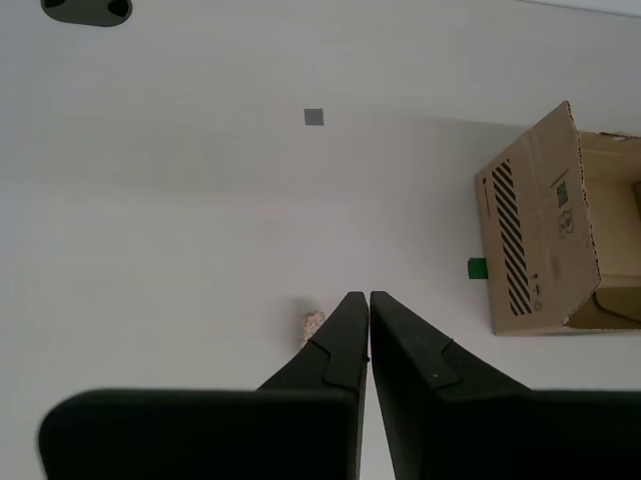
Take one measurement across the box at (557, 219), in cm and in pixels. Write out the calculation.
Physical size: about 20.0 cm
Edge pixels: (557, 107), (557, 332)
Apparent size = 332 - 107 = 225 px
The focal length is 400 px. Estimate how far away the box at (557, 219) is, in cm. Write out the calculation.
Distance from the camera = focal length * physical size / apparent size = 400 * 20.0 / 225 = 35.6 cm
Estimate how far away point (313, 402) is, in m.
0.034
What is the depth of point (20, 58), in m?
0.433
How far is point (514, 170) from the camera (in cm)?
40.6
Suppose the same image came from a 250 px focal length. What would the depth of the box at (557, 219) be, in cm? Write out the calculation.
Distance from the camera = focal length * physical size / apparent size = 250 * 20.0 / 225 = 22.2 cm
